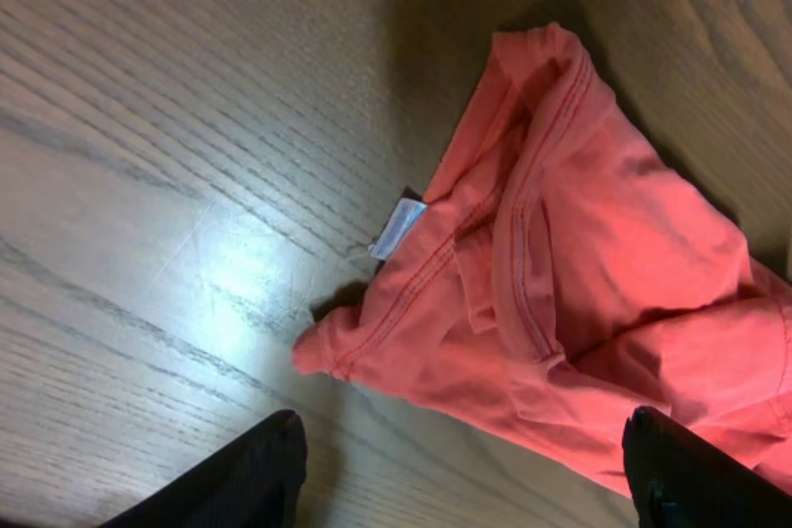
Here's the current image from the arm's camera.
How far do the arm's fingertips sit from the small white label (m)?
0.138 metres
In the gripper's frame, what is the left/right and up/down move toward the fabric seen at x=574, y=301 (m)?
0.056 metres right / 0.052 metres down
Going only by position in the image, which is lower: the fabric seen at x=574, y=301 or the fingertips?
the fingertips
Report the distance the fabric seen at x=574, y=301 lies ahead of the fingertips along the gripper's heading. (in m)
0.140 metres
